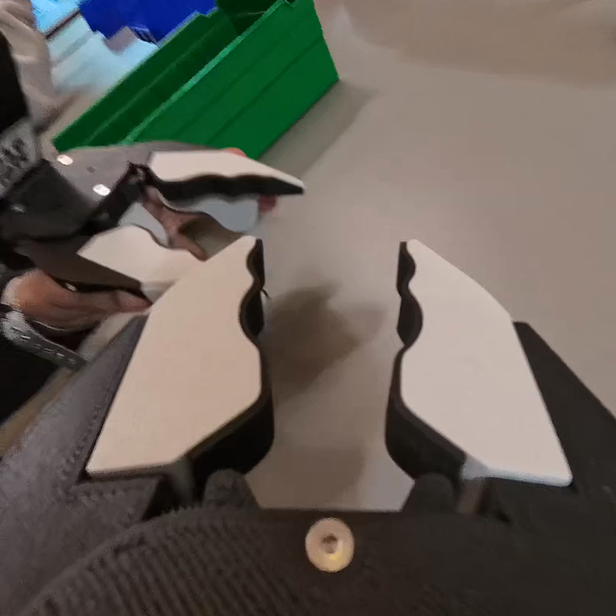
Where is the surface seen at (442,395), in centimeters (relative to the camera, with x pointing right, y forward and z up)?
(2.5, 7.6, -1.6)

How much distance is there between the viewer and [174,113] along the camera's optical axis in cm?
34.5

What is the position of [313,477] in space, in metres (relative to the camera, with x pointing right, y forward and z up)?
(0.004, 0.219, -0.085)

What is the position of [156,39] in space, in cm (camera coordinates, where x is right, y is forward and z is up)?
(-24.6, 63.1, 44.1)

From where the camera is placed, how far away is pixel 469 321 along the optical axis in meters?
0.092

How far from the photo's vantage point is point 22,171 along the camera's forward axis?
0.223 m

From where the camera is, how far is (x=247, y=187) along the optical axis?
23.3 centimetres

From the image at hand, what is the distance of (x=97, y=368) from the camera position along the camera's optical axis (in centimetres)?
8.4

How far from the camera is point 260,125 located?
1.308 feet

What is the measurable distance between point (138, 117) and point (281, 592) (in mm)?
572

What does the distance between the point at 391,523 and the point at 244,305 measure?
5.8 centimetres

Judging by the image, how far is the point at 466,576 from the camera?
51 mm

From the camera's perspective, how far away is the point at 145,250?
0.202 m

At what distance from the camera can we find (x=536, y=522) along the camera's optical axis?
0.059 metres

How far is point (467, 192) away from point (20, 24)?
905 mm
